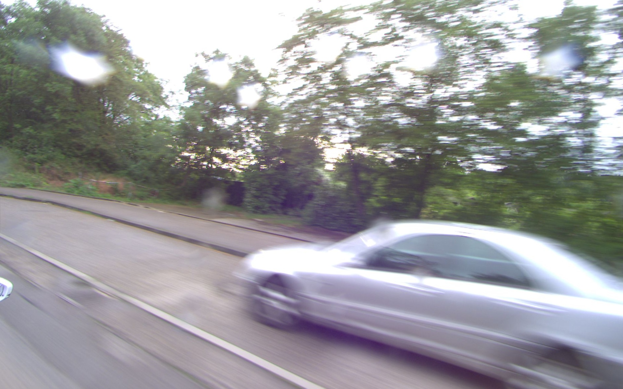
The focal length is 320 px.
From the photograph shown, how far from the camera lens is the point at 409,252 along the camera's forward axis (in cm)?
451

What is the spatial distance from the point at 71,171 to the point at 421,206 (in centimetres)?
2069

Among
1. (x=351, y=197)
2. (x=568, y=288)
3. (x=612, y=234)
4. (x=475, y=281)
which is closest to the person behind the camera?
(x=568, y=288)

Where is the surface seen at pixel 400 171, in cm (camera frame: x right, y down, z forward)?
(415, -143, 1522)

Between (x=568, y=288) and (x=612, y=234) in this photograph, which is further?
(x=612, y=234)

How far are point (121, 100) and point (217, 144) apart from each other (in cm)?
745

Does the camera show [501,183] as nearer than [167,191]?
Yes

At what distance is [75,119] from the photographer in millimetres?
19467

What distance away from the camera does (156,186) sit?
23570 millimetres

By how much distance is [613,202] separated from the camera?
1196 cm

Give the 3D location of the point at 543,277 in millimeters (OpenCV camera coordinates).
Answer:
(1996, 620, 2765)

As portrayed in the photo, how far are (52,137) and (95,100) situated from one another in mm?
6322

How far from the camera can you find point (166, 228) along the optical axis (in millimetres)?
9031

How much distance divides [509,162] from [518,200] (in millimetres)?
2781

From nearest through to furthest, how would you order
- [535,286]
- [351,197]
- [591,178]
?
1. [535,286]
2. [591,178]
3. [351,197]

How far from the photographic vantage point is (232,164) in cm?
2440

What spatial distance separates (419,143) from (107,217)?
34.4ft

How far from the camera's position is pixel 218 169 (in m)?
23.1

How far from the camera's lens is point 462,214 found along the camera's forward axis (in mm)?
13720

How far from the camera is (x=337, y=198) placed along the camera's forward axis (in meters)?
18.0

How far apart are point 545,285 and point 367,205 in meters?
15.4

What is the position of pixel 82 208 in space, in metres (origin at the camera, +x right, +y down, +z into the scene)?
(-8.07, 0.18, 11.22)

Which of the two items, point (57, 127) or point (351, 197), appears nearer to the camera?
point (351, 197)
